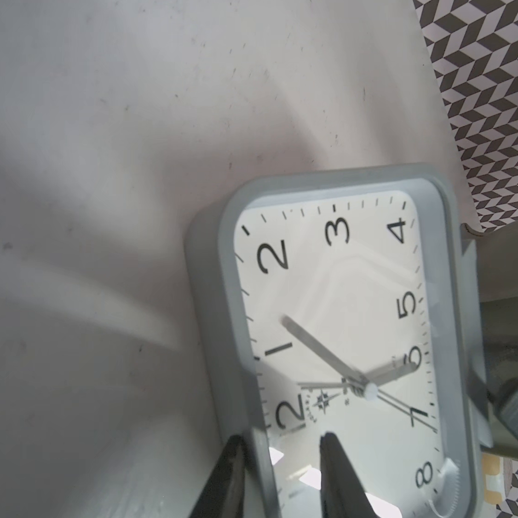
1. How much more forward travel do the fingers need to be level with the alarm clock? Spell it out.
Five centimetres.
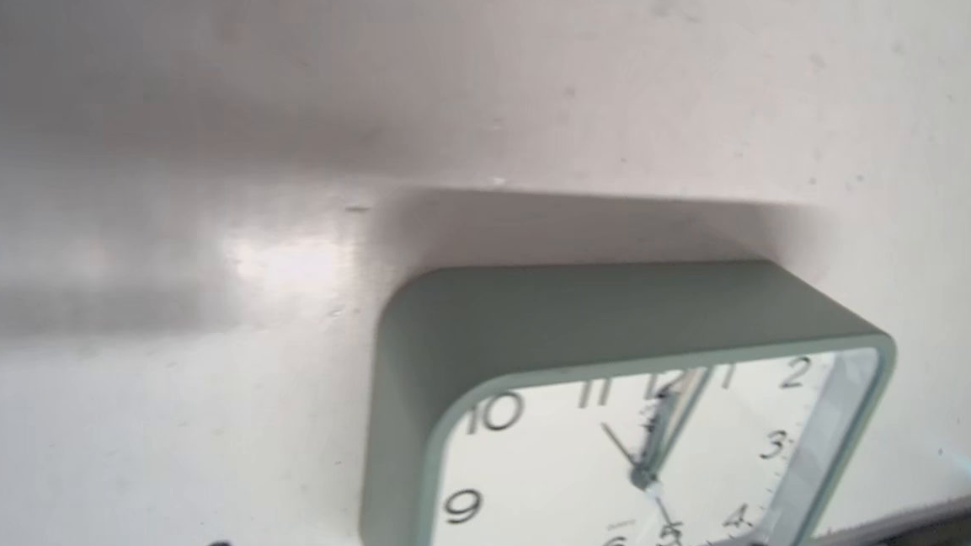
2. How much more forward travel do the fingers need to be level with the clock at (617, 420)? Spell it out.
Six centimetres.
